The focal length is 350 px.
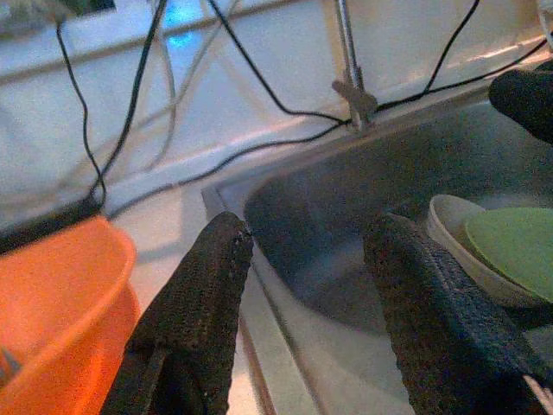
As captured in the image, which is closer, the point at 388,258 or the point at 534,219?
the point at 388,258

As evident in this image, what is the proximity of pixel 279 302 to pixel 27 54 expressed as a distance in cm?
42.8

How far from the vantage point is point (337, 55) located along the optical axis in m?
0.526

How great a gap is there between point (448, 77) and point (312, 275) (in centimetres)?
42.2

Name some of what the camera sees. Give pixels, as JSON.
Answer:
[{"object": "bowl", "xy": [450, 233]}]

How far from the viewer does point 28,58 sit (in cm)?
40.8

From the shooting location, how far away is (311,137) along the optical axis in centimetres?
54.0

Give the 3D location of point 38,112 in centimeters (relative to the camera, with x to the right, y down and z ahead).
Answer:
(-30.7, -12.2, 43.7)

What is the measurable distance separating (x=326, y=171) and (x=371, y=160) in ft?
0.236

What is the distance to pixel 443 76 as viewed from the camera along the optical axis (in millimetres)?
598

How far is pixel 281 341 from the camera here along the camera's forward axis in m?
0.180

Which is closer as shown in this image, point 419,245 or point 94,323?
point 419,245

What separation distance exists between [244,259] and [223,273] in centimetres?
2.0

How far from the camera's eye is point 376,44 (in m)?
0.553

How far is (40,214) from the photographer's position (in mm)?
461

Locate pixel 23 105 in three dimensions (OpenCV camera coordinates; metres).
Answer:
(-0.321, -0.129, 0.431)

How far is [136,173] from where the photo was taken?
0.502 metres

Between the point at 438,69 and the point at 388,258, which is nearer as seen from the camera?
the point at 388,258
